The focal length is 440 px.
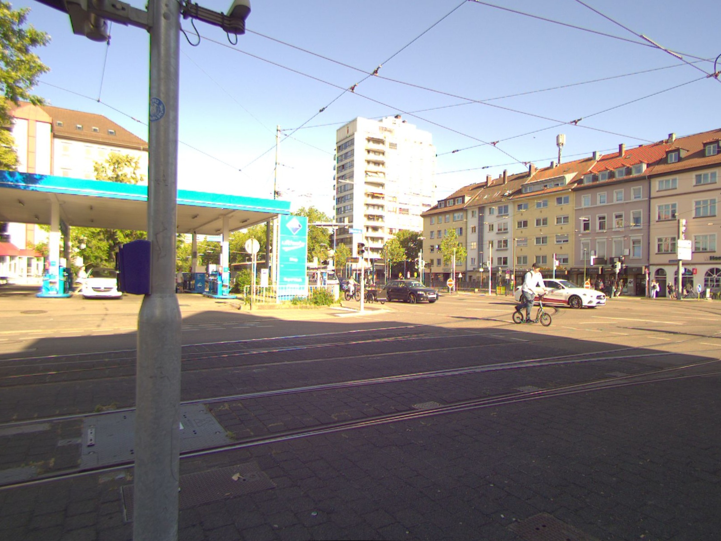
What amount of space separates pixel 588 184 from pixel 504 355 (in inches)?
2464

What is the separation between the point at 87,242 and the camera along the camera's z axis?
144 feet

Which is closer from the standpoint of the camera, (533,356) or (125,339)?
(533,356)

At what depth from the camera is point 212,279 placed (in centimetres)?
2625

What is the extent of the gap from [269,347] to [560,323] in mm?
9146

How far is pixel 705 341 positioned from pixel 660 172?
5437 cm

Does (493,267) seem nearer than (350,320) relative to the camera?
No

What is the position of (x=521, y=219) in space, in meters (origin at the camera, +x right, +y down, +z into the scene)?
(26.98, -8.11, 74.92)

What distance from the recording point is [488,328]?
38.0 ft

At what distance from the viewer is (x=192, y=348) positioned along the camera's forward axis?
7.76m

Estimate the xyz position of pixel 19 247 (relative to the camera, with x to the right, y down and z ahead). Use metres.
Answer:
(-34.86, -2.23, 44.79)

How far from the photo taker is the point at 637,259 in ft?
185

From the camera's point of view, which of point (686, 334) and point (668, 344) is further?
point (686, 334)

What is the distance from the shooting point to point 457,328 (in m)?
11.3

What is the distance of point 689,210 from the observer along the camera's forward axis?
51762mm

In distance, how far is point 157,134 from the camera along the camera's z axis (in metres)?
1.58

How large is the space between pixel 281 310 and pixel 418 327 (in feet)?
23.0

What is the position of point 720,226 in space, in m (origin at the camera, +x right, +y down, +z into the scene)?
(39.25, -4.62, 49.17)

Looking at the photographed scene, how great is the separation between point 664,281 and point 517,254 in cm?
2475

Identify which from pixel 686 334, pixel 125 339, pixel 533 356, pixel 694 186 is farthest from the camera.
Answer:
pixel 694 186

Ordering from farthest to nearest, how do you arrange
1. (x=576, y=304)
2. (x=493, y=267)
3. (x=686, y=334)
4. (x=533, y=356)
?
(x=493, y=267)
(x=576, y=304)
(x=686, y=334)
(x=533, y=356)

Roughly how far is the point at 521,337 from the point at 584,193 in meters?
60.9

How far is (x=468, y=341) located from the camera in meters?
9.29
